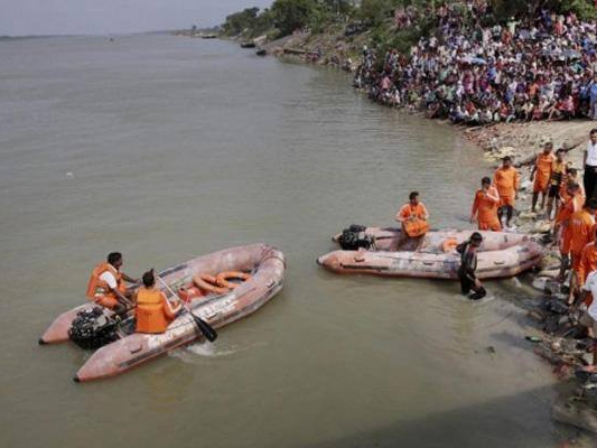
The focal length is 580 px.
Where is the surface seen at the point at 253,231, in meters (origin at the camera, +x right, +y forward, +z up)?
(-1.05, 13.93, -0.17)

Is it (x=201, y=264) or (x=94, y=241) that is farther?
(x=94, y=241)

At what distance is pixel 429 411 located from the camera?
7.48 m

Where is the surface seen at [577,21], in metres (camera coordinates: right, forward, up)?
(12.49, 25.44, 9.07)

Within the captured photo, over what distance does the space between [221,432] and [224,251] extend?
14.6ft

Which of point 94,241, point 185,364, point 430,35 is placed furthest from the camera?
point 430,35

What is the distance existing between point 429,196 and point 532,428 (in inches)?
353

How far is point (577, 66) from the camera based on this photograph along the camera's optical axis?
20.2 meters

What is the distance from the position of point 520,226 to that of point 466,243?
3487 mm

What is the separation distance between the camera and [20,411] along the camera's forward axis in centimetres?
813

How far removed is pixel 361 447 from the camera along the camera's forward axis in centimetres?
694

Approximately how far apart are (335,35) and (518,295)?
195 ft

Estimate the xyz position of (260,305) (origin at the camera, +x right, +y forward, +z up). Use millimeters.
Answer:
(-651, 10113, -1400)

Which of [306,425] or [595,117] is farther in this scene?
[595,117]

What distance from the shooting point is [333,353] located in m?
8.94

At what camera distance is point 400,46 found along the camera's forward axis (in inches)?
1390

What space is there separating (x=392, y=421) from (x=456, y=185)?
32.9ft

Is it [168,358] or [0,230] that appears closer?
[168,358]

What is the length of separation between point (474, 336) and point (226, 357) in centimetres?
386

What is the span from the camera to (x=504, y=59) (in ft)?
75.7

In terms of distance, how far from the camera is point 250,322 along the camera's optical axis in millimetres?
9895

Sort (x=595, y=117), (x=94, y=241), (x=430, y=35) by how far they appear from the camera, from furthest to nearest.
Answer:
(x=430, y=35)
(x=595, y=117)
(x=94, y=241)

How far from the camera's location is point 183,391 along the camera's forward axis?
8309mm
